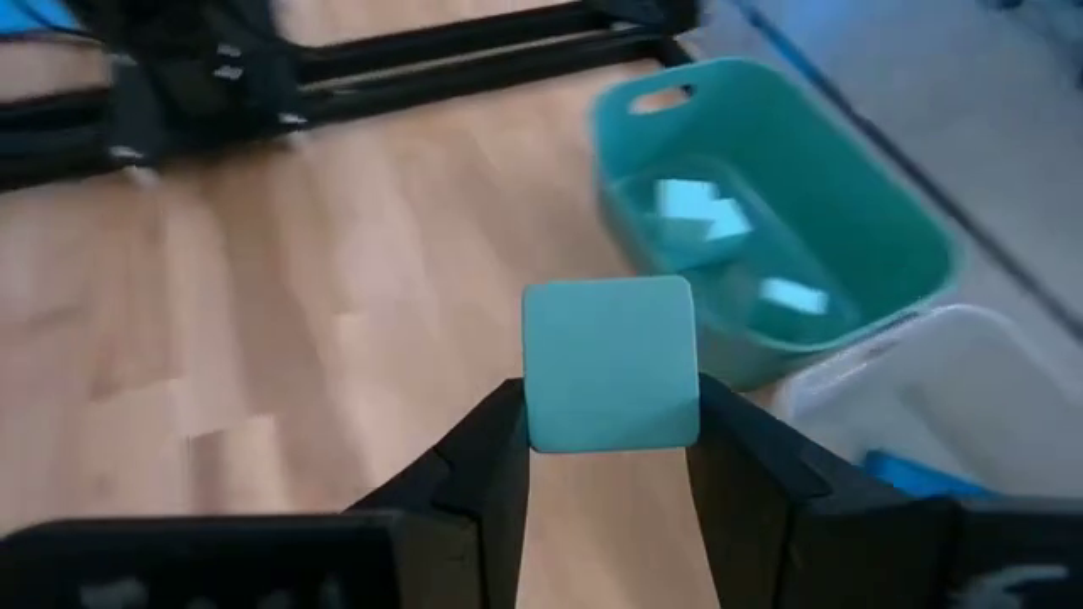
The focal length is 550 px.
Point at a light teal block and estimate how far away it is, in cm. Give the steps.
Pixel: (611, 373)
Edge pixels: (525, 370), (696, 360)
Span in pixels = sqrt((696 - 525)**2 + (370 - 360)**2) = 171 px
Physical span ~ 2.9 cm
Distance from the camera = focal length * physical span / span in pixels = 550 * 2.9 / 171 = 9.3 cm
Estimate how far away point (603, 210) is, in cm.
37.3
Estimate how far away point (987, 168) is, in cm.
175.7
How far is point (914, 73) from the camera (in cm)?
201.7
